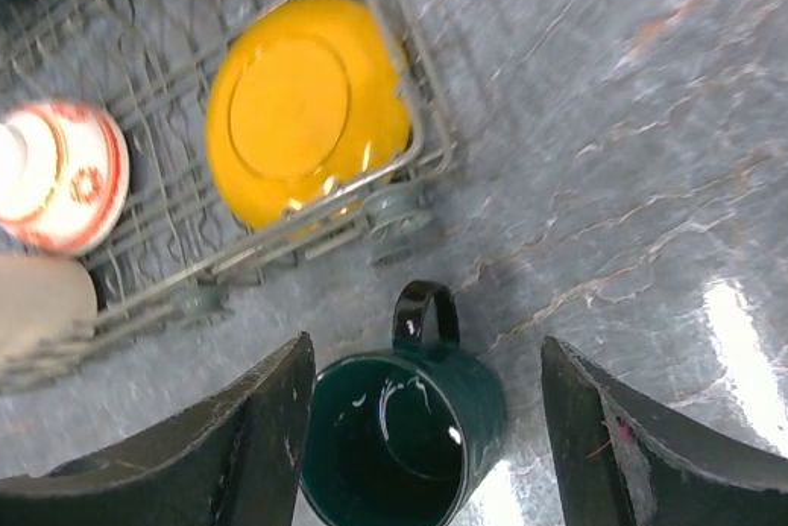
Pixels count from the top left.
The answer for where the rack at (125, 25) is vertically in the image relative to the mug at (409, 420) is up.
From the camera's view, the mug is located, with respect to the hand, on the left.
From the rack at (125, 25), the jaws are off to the right as seen in the photo.
